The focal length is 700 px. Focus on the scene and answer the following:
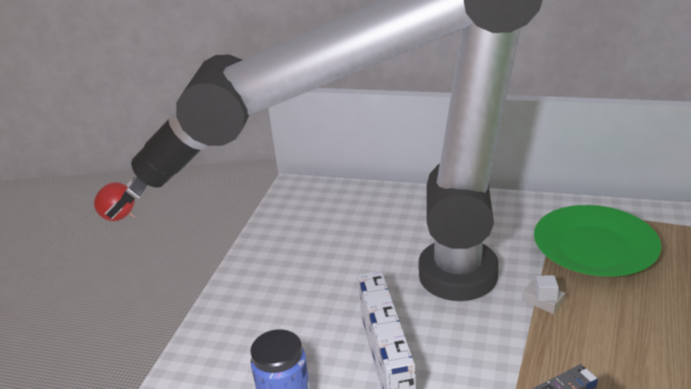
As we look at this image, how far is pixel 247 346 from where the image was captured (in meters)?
1.023

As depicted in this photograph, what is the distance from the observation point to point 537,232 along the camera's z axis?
1.167 metres

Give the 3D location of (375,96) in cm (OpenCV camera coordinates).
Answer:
(5.5, -18.2, 131.2)

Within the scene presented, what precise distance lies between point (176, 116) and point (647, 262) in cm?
73.7

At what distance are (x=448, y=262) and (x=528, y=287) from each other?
0.409 feet

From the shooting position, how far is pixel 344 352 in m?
0.999

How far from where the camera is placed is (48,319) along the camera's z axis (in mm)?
2484

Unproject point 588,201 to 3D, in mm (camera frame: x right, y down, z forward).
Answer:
(437, 12, 1268)

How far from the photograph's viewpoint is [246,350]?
101.7cm

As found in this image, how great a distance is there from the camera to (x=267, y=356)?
0.809 m

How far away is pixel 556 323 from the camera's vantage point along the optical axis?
3.320 feet

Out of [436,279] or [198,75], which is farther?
[436,279]

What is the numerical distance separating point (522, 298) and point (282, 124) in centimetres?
59.7

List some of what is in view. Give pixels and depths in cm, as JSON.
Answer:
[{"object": "jar", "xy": [279, 361], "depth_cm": 80.1}, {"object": "block", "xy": [546, 288], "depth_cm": 101.3}, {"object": "box", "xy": [385, 333], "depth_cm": 89.9}, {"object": "plate", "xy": [597, 240], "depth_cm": 116.1}]

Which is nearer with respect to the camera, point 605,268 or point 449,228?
point 449,228

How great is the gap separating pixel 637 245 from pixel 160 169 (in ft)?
2.485

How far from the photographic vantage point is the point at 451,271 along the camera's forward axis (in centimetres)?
107.0
